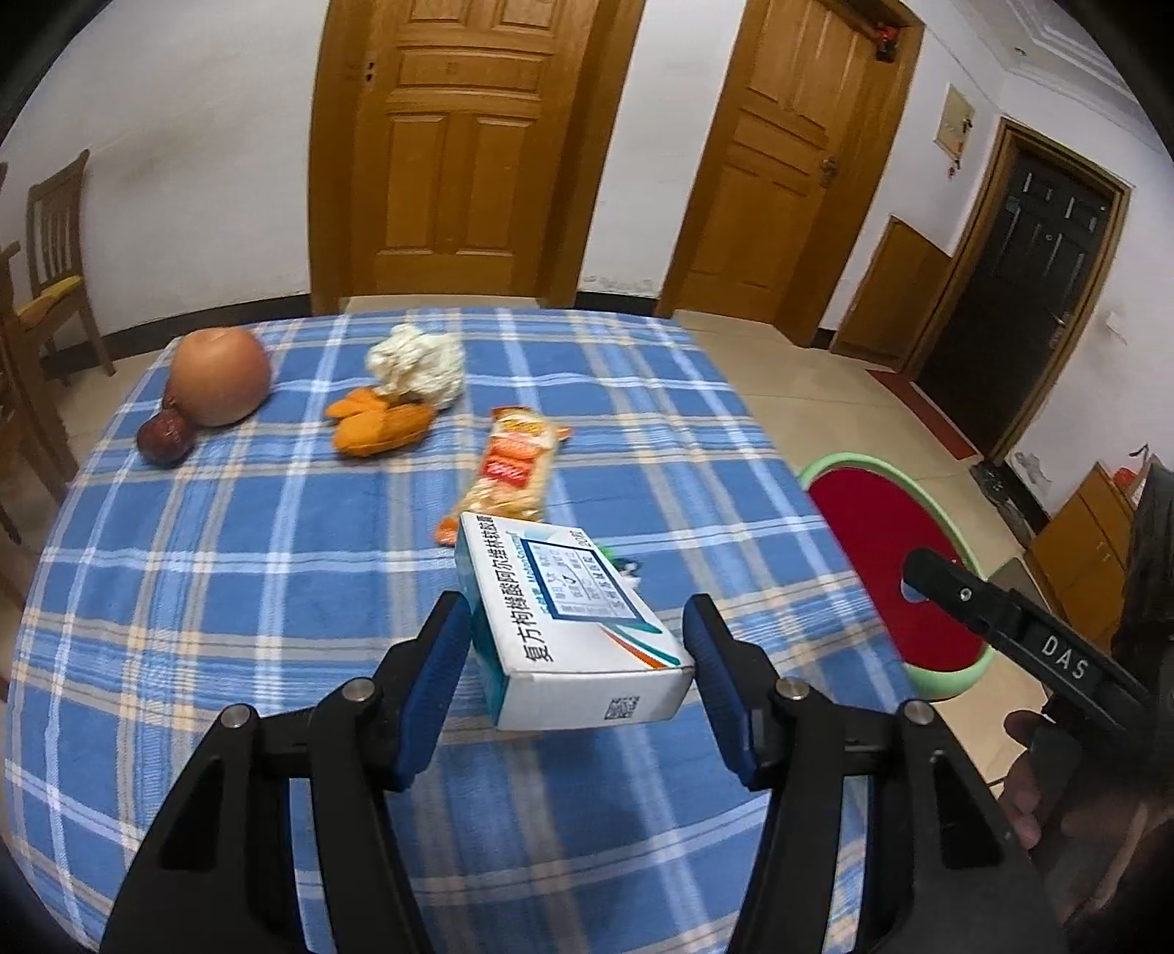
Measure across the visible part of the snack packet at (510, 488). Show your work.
True size: about 3.6 cm
Edges: (478, 473), (542, 504)
Size in the image = sqrt((542 - 478)^2 + (504 - 473)^2) = 71 px
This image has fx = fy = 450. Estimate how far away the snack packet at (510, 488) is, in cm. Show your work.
Distance from the camera = focal length * true size / size in the image = 450 * 3.6 / 71 = 22.8 cm
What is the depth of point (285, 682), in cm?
14.6
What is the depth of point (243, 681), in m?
0.14
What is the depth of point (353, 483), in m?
0.23
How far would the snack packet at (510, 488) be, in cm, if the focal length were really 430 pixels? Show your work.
Distance from the camera = focal length * true size / size in the image = 430 * 3.6 / 71 = 21.8 cm
